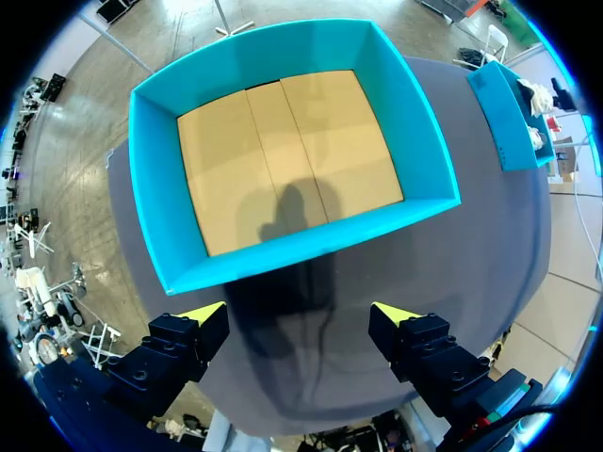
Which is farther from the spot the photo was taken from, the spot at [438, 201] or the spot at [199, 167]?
the spot at [199, 167]
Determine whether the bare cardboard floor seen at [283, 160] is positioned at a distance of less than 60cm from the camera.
yep
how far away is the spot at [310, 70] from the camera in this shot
approximately 27.5cm
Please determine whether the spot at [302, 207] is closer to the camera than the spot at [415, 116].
nope
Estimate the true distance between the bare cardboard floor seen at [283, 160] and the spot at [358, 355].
approximately 41.6cm
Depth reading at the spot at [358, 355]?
approximately 35.7cm
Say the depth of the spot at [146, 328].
approximately 34.0cm
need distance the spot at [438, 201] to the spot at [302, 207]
approximately 20.2cm
